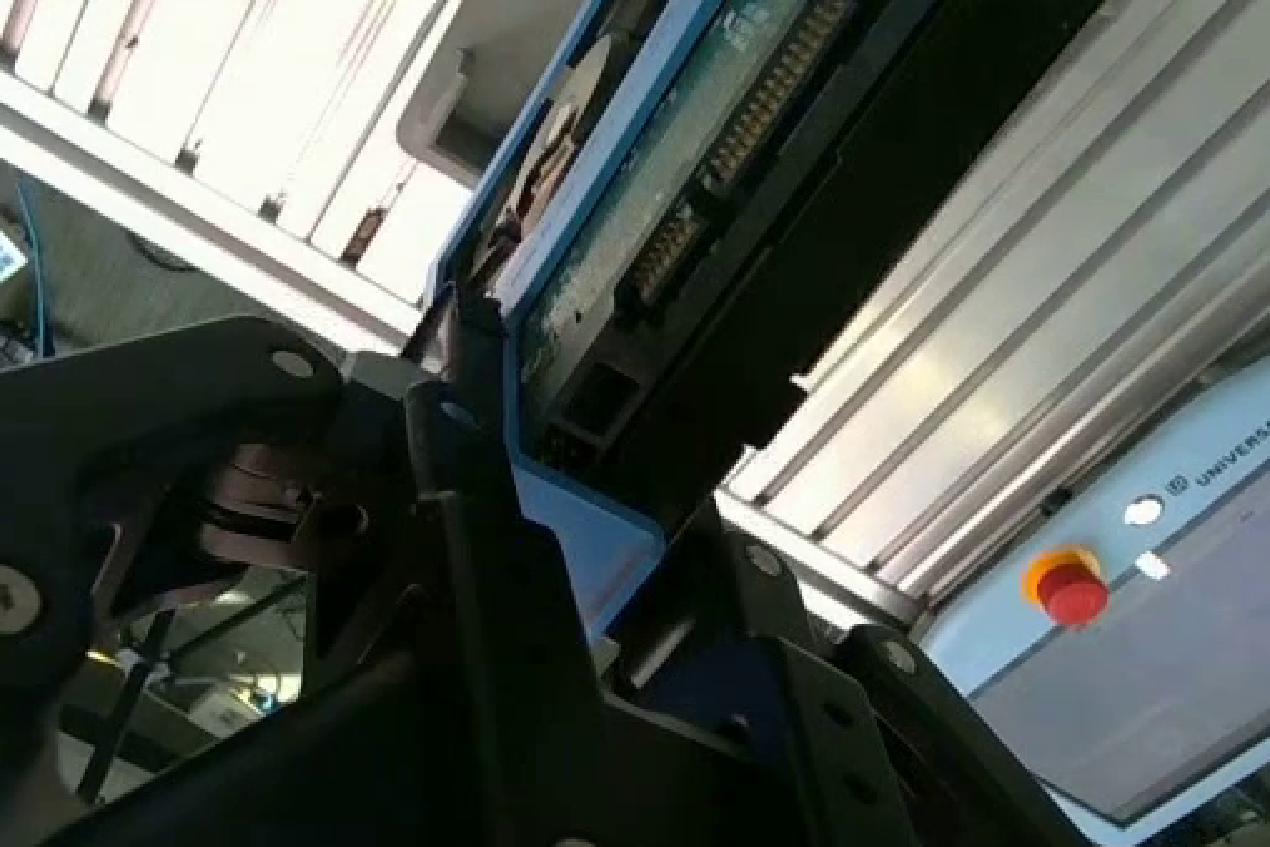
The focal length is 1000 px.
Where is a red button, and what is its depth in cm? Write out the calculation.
Position in the image: (1073, 590)
Endpoints: (1048, 571), (1094, 618)
Size in pixels = √((1094 − 1048)² + (618 − 571)²) = 66 px
Actual size ≈ 3.1 cm
Depth = focal length × actual size / size in pixels = 1000 × 3.1 / 66 = 47.0 cm
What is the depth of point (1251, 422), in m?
0.442
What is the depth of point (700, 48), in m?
0.133
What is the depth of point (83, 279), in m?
1.348
